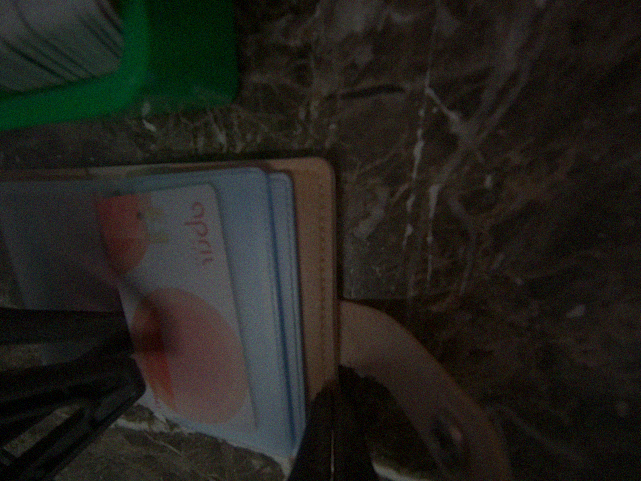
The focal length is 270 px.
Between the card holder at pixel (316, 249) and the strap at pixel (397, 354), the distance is 38 mm.
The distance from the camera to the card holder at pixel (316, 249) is 80 mm.
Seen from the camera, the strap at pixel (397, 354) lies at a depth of 79 mm.
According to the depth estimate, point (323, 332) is 85 mm from the camera.
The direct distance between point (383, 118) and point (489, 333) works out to 64 mm.
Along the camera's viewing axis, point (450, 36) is 66 mm out.
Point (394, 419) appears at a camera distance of 89 mm.
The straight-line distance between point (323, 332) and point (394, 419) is 38 mm.
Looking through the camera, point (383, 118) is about 74 mm away.
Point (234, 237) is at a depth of 81 mm.
